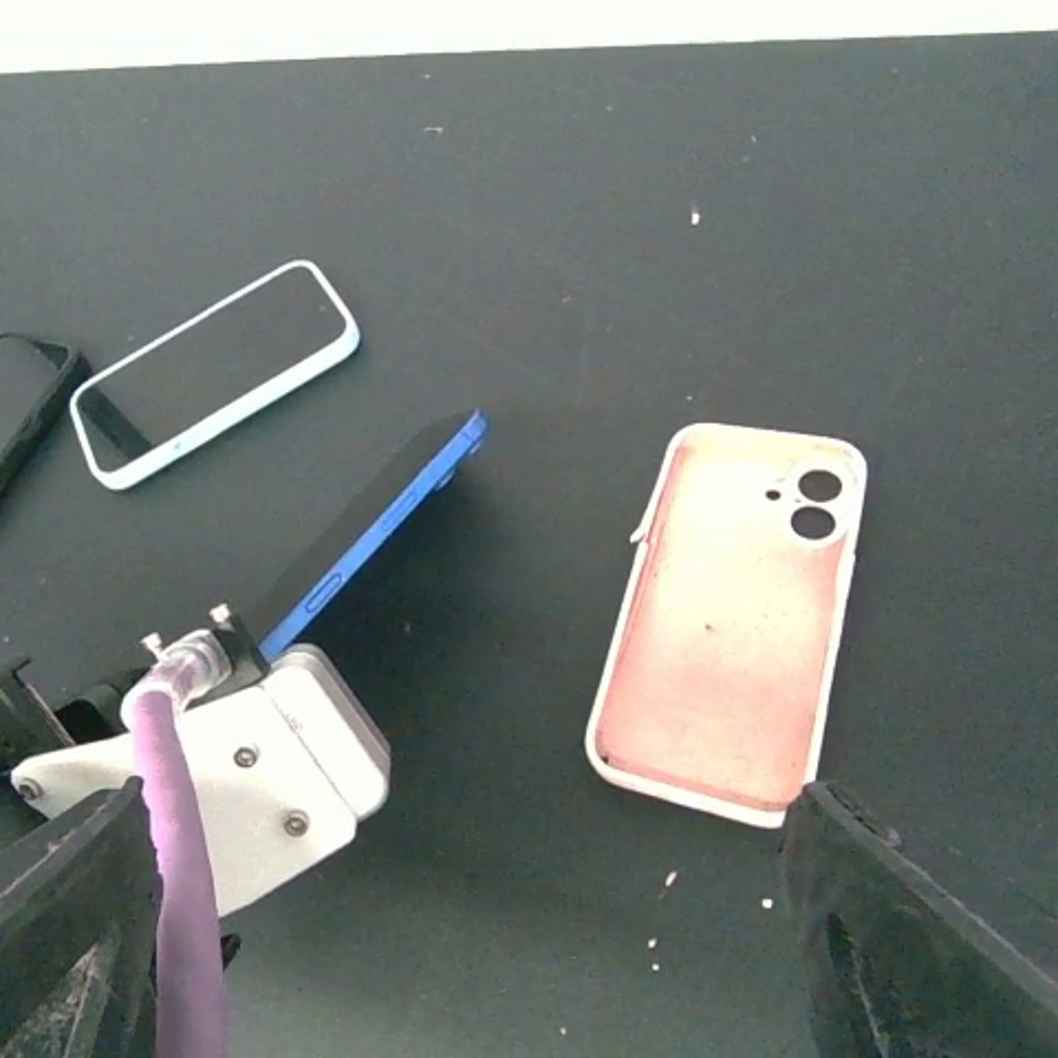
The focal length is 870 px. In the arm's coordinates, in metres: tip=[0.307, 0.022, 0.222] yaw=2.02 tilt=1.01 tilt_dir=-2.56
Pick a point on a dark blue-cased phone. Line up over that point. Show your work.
Dark blue-cased phone: pixel (450, 450)
Going straight down, the gripper lands at: (609, 975)
Error right in the image ≈ -0.041 m
Error up in the image ≈ 0.182 m
Image right, in the arm's axes = (cos(yaw), sin(yaw)) = (cos(2.02), sin(2.02)) = (-0.434, 0.901)
Image up, in the arm's axes = (-sin(yaw), cos(yaw)) = (-0.901, -0.434)
Move = error right * image right + error up * image up = -0.041 * (-0.434, 0.901) + 0.182 * (-0.901, -0.434) = (-0.146, -0.116) m
Goal = tip + move = (0.307, 0.022) + (-0.146, -0.116) = (0.161, -0.094) m
Distance to move = sqrt((-0.146)^2 + (-0.116)^2) = 0.186 m
Already lined up (within 0.02 m)? 0.186 >= 0.02, so no
